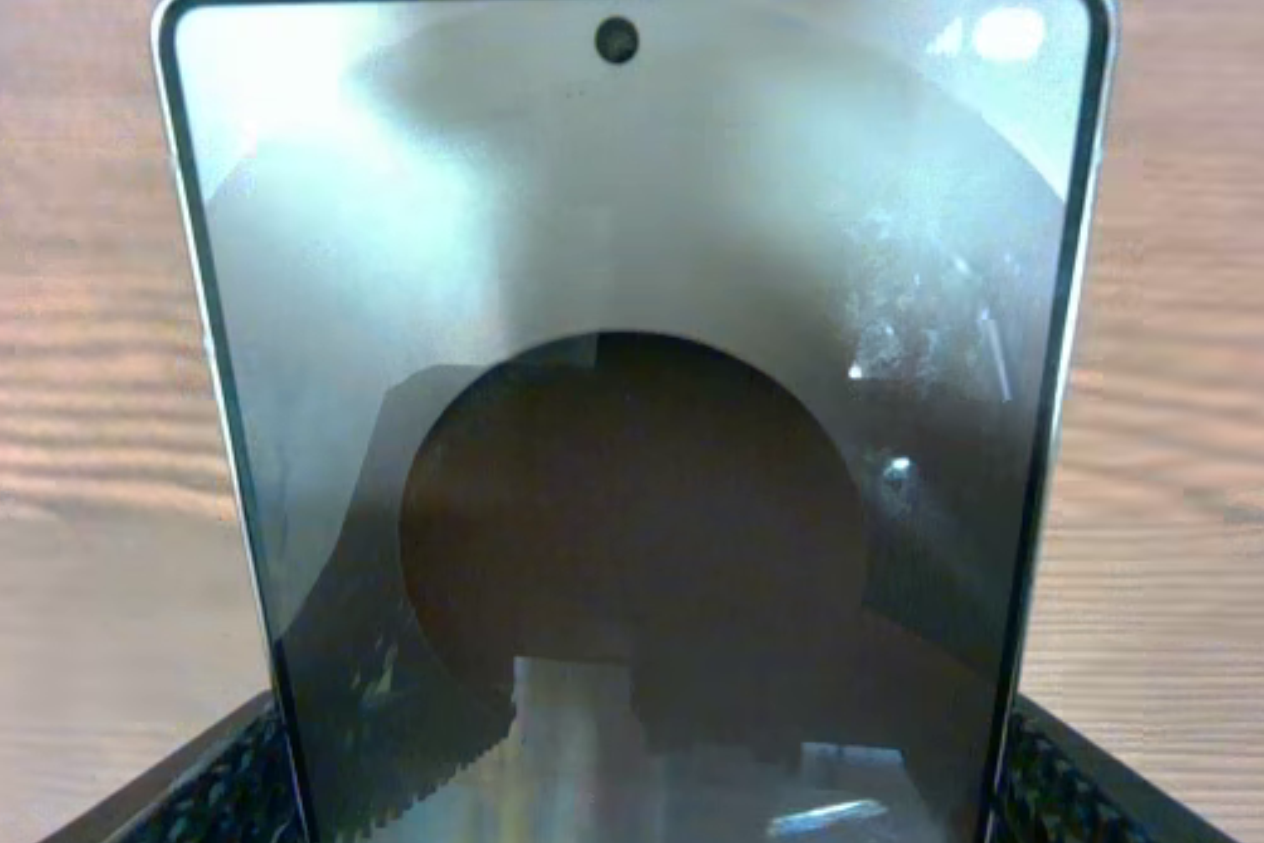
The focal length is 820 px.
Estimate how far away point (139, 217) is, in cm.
27.4
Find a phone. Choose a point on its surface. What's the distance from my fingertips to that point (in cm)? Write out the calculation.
Where the fingertips would meet: pixel (657, 741), depth ≈ 9.5 cm
Phone: pixel (640, 250), depth ≈ 7.1 cm
Ahead = object depth - fingertip depth = 7.1 - 9.5 = -2.4 cm
Right of the fingertips ≈ -0.1 cm
Down from the fingertips ≈ -5.1 cm
Distance = √(ahead² + right² + down²) = √((-2.4)² + (-0.1)² + (-5.1)²) = 5.6 cm
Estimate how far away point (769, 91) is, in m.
0.067
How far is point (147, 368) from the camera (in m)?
0.269
